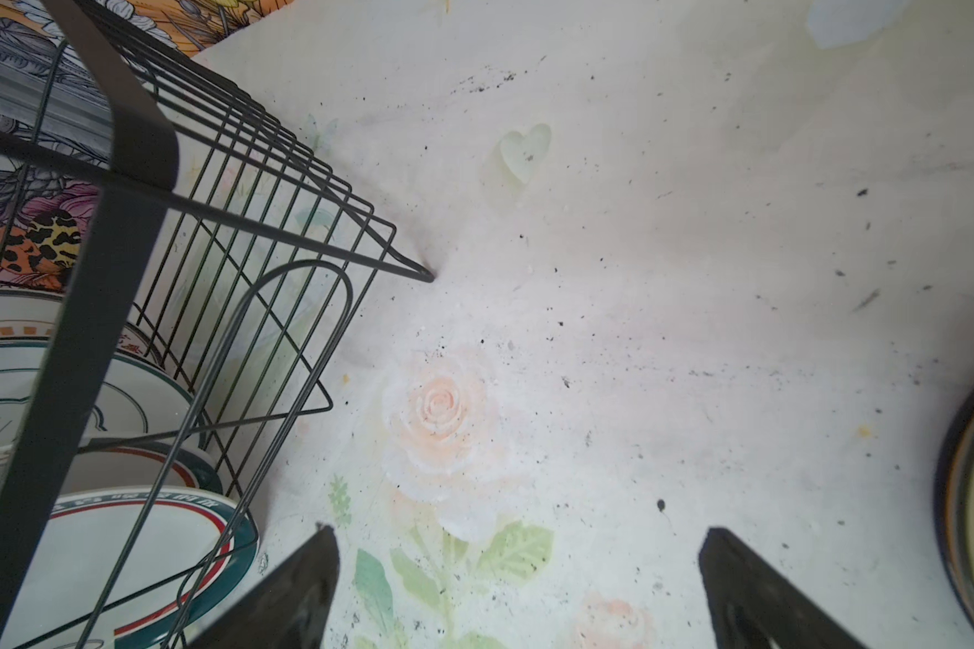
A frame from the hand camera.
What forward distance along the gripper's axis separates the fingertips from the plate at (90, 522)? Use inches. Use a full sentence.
To be level with the plate at (90, 522), the gripper must still advance 3.6 in.
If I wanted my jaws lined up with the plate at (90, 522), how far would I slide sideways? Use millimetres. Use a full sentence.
Lining my fingers up with the plate at (90, 522) takes a sideways move of 255 mm left.
